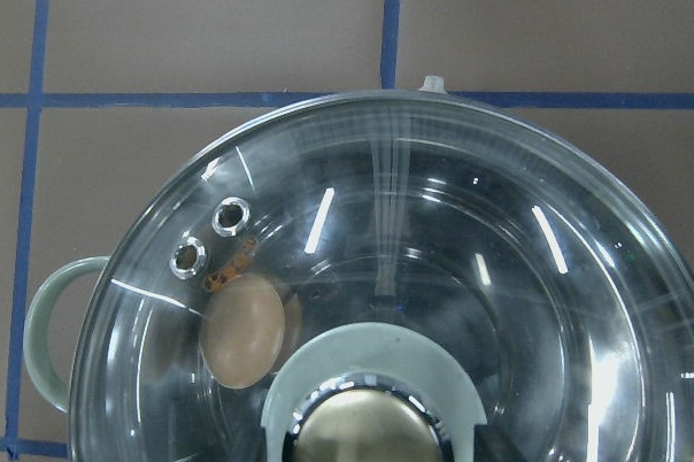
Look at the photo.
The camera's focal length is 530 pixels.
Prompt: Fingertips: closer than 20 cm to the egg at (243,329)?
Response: yep

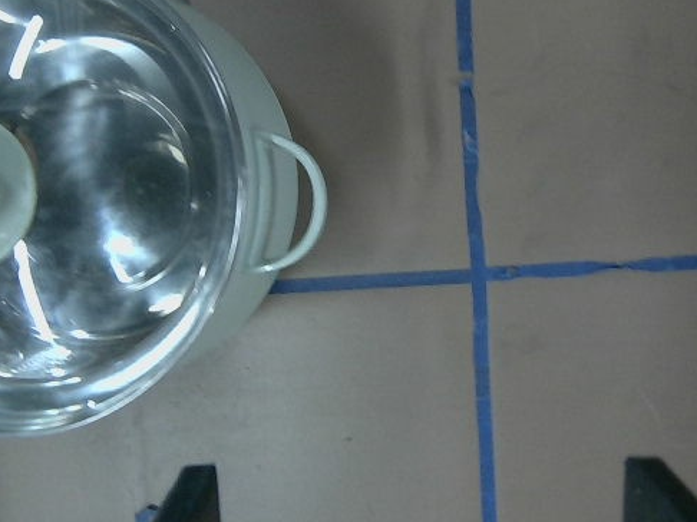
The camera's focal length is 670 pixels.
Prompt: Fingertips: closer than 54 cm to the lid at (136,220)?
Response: yep

